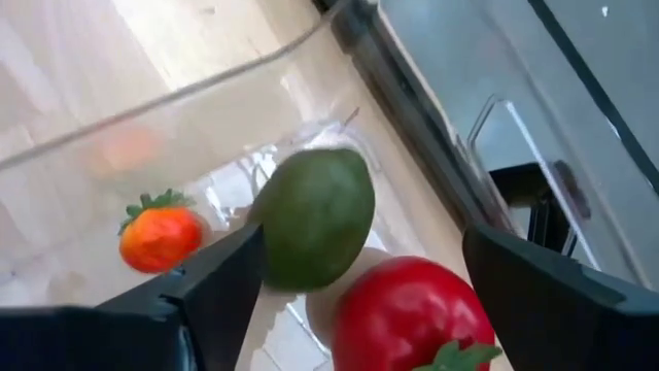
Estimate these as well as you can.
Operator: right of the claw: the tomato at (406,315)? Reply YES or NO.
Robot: YES
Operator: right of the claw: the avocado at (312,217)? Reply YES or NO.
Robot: NO
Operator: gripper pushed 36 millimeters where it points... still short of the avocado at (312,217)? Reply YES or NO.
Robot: NO
